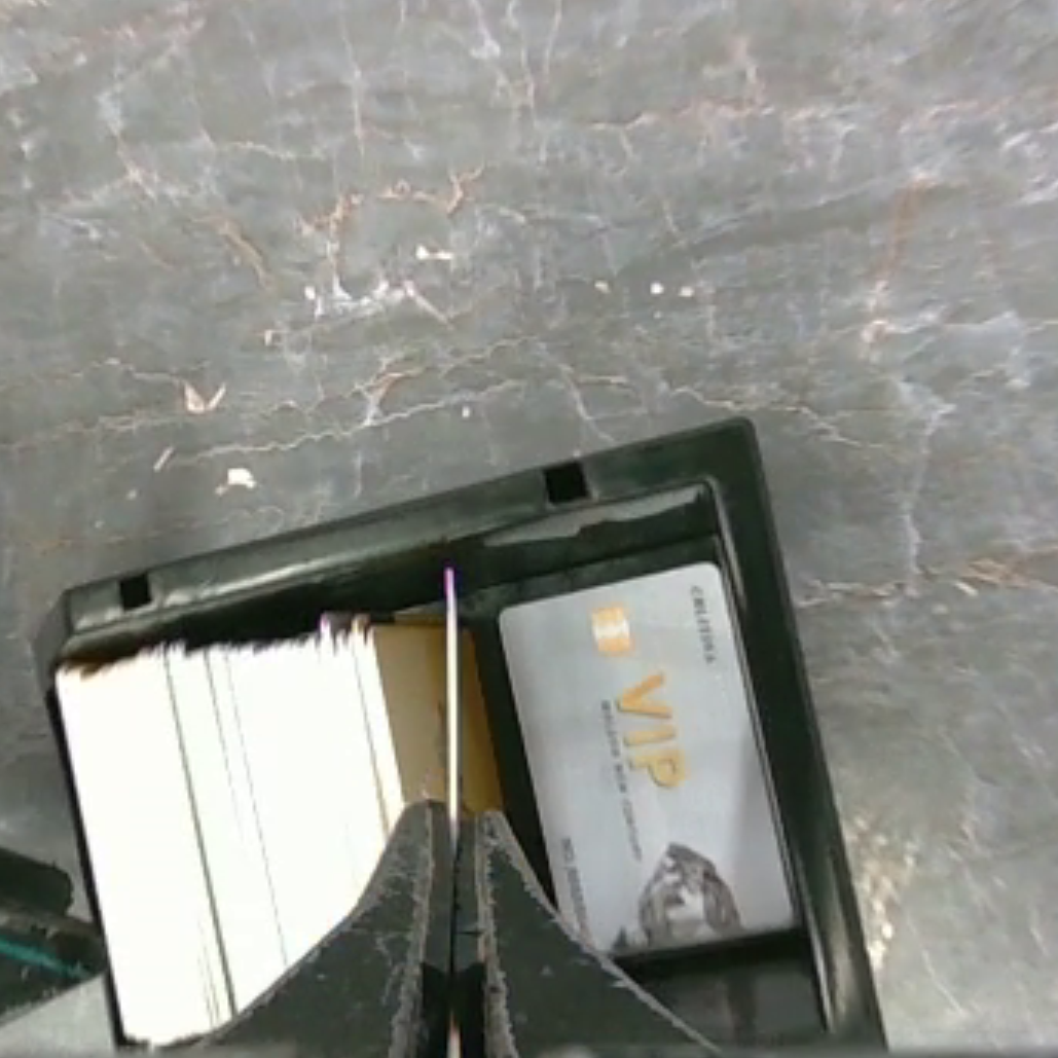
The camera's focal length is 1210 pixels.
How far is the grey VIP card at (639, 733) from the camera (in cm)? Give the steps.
Physical span: about 8.7 cm
Opposite edges: (608, 586), (684, 945)
Span in the image = sqrt((684 - 608)^2 + (945 - 586)^2) = 367 px
Depth = focal length * physical span / span in the image = 1210 * 8.7 / 367 = 28.7 cm
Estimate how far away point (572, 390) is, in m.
0.30
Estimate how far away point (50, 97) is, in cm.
33.3
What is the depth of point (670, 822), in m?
0.29
